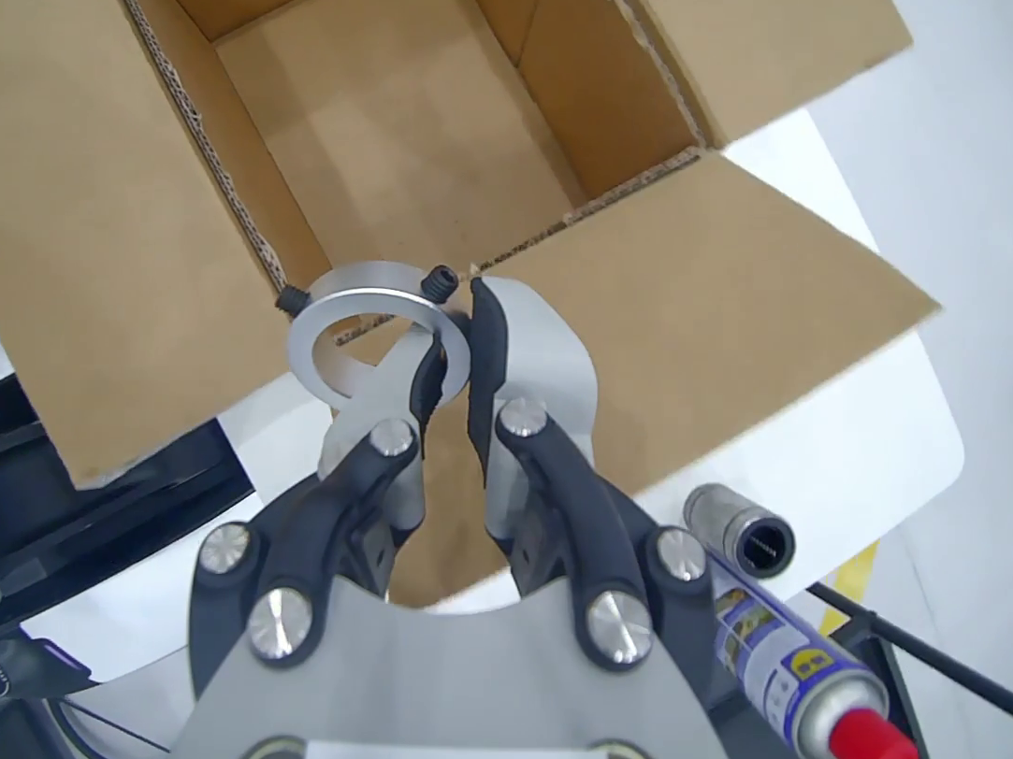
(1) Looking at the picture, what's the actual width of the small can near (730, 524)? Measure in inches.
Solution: Something like 1.8in.
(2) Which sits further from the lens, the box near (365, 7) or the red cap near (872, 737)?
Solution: The box sits farther back.
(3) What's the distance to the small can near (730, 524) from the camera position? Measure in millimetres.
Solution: The depth is 322mm.
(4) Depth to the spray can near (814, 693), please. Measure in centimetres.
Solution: Approximately 22.2cm.
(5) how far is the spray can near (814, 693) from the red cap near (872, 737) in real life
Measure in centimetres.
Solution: They're about 3.2cm apart.
